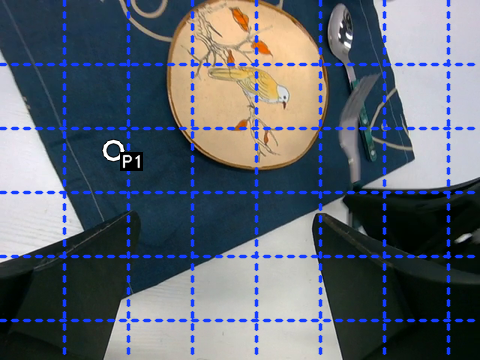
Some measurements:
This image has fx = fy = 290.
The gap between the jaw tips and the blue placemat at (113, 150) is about 20.5 centimetres.
